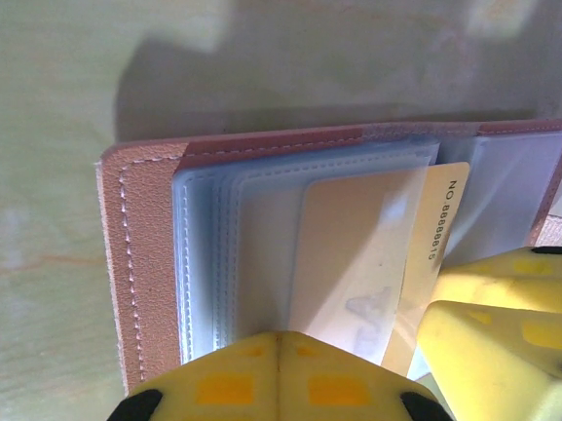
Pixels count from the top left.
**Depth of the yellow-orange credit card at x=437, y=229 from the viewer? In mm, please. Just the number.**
108

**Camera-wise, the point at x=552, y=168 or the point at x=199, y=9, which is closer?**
point at x=199, y=9

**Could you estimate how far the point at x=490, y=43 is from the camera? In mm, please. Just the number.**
107

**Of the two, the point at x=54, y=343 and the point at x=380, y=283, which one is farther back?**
point at x=380, y=283

